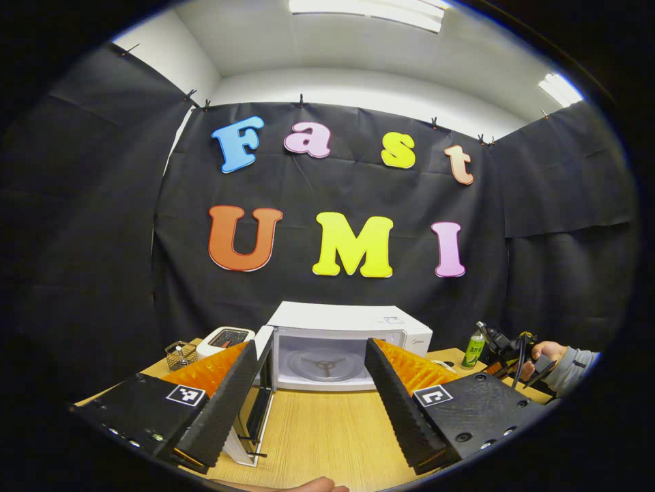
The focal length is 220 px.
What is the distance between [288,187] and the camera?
0.878m

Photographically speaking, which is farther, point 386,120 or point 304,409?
point 386,120

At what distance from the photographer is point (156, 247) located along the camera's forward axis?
726 millimetres

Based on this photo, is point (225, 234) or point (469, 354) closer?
point (469, 354)

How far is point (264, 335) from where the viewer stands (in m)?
0.399

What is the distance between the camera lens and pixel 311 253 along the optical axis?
865 mm

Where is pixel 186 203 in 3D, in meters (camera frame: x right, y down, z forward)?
(-0.601, -0.212, 0.781)

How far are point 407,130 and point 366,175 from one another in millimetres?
453

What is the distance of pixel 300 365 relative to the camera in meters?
0.532

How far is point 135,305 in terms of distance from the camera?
584 mm

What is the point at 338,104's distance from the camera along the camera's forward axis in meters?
0.953

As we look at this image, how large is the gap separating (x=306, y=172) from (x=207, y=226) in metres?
0.493

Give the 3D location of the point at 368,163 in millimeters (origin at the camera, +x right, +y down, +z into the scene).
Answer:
(196, -435, 941)

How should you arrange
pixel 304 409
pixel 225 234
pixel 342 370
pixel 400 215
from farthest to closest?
pixel 400 215, pixel 225 234, pixel 342 370, pixel 304 409

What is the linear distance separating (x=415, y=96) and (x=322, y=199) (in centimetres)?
113.8

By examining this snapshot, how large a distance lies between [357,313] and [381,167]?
744mm

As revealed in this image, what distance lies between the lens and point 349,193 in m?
0.917
